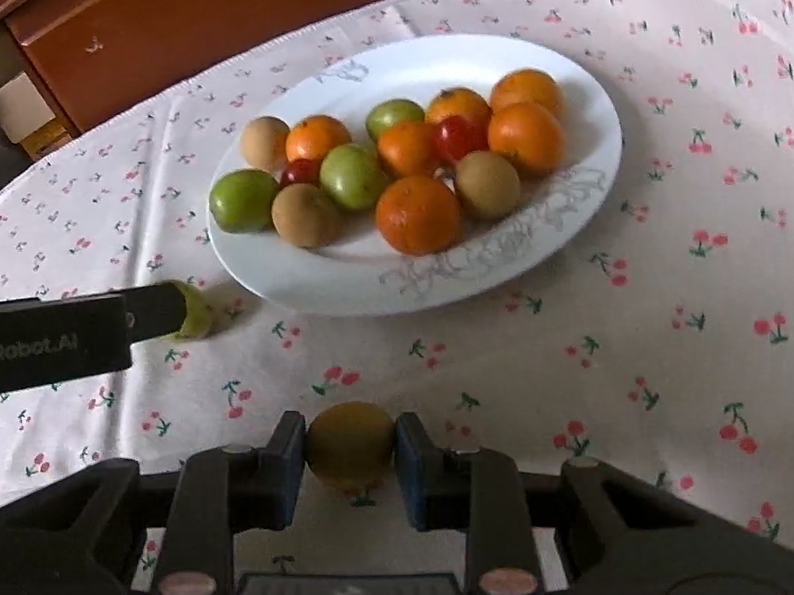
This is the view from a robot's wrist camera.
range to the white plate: 22 cm
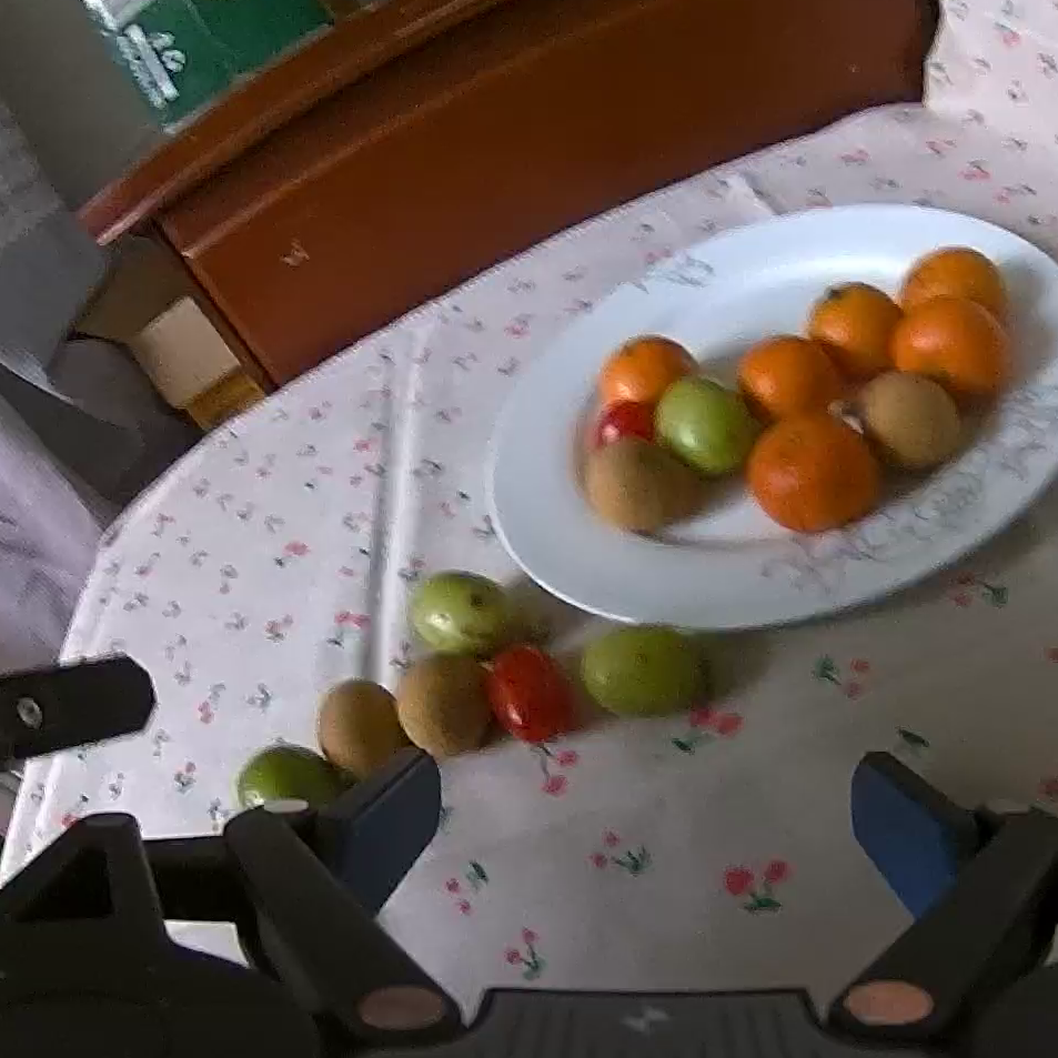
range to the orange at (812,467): 20 cm
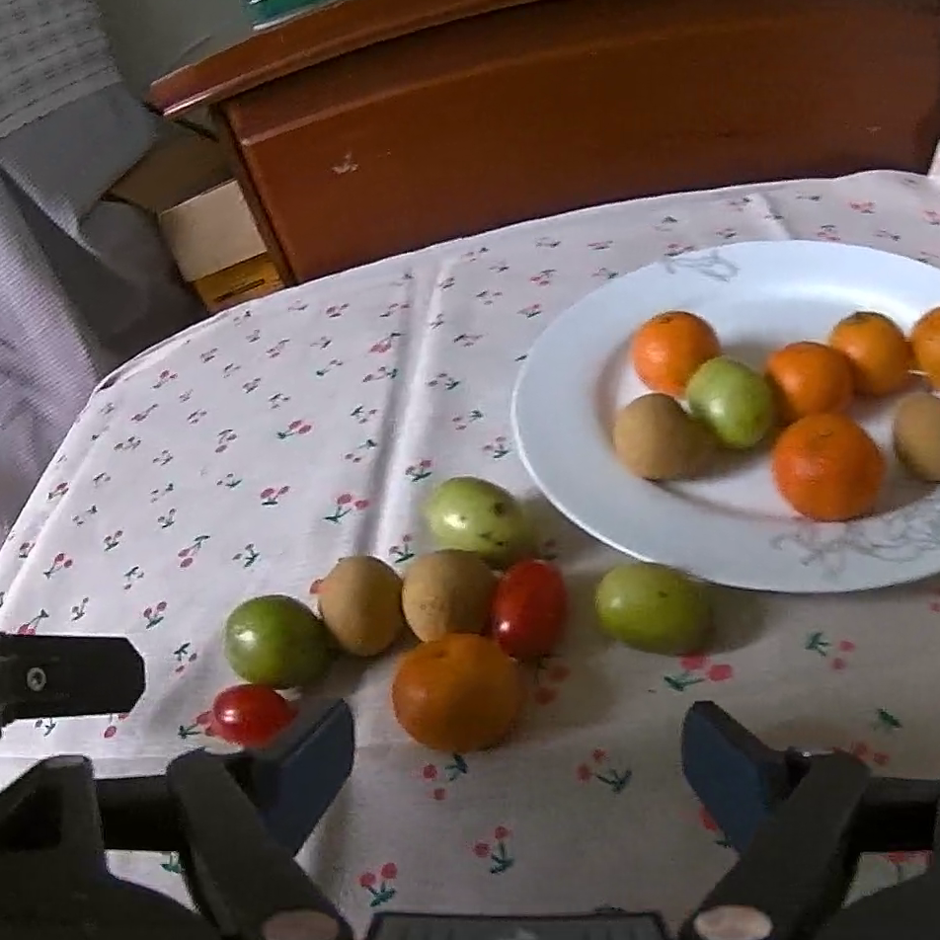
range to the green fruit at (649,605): 18 cm
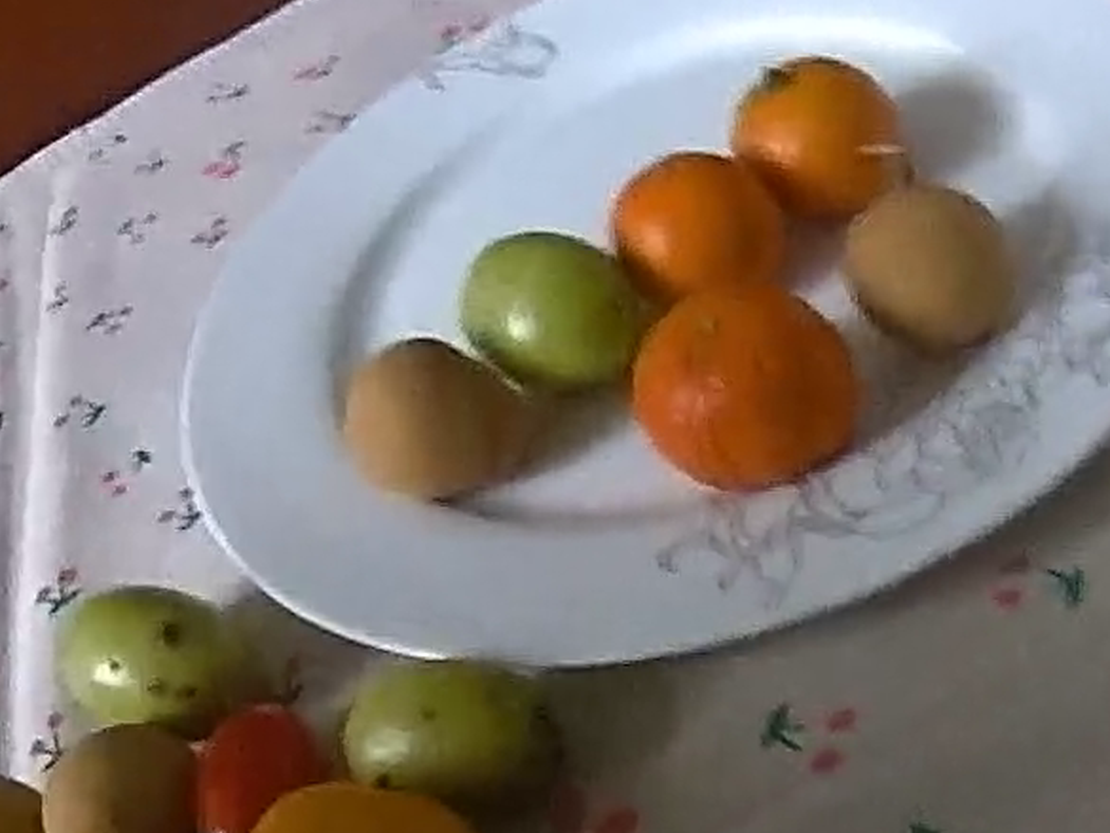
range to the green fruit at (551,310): 23 cm
